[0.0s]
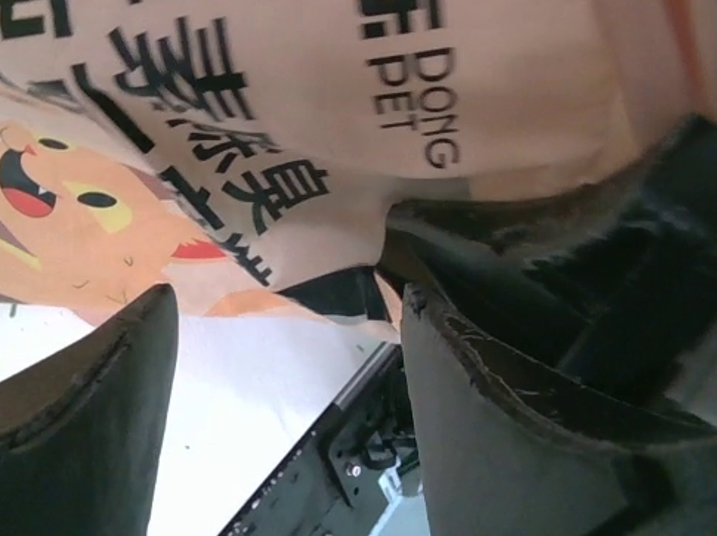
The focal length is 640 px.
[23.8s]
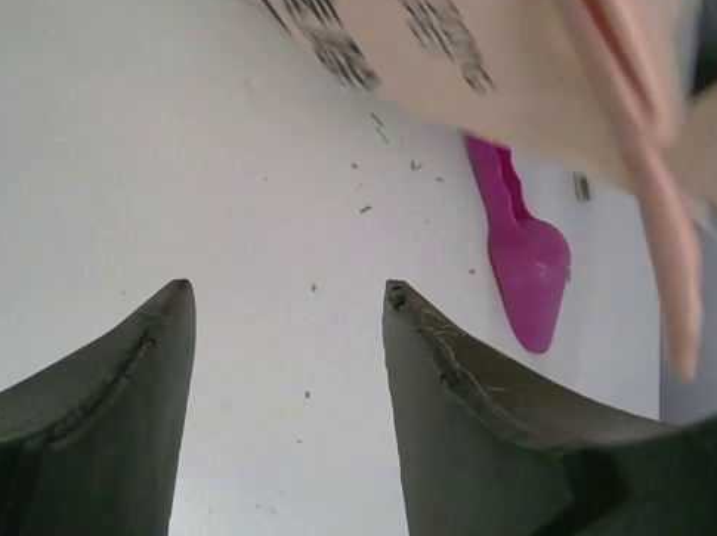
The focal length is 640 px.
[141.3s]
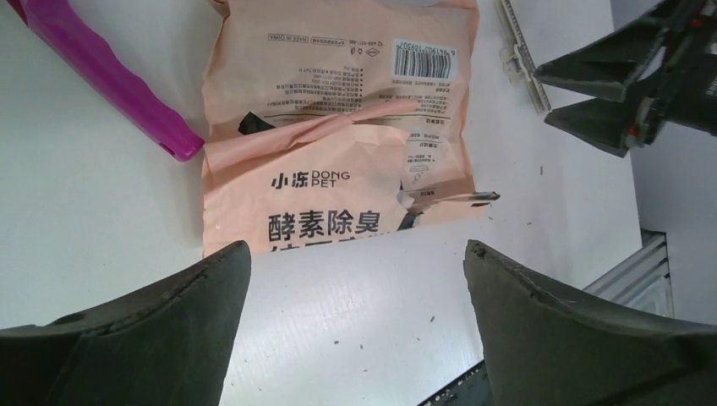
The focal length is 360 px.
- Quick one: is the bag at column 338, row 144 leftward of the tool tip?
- yes
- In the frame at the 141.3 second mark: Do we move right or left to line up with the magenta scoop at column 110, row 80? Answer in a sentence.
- Horizontally, the magenta scoop at column 110, row 80 is offset from the gripper to the left.
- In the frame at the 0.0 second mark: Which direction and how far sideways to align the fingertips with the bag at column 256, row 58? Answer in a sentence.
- Relative to the jaws, the side-to-side position of the bag at column 256, row 58 is 0.2 in left.
